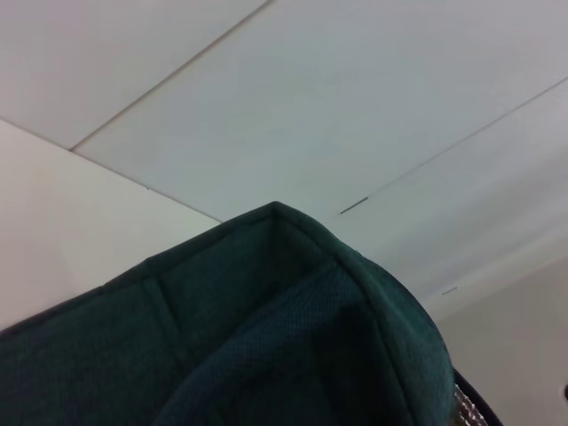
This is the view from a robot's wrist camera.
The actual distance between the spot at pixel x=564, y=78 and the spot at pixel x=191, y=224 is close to 47 centimetres.
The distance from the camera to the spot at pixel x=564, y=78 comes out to 64 centimetres.
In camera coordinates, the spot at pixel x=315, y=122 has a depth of 53 centimetres.
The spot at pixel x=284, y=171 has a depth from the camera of 59 centimetres.
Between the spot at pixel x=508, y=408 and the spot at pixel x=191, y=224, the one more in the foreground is the spot at pixel x=191, y=224.
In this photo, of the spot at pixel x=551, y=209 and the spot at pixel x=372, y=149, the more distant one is the spot at pixel x=551, y=209.
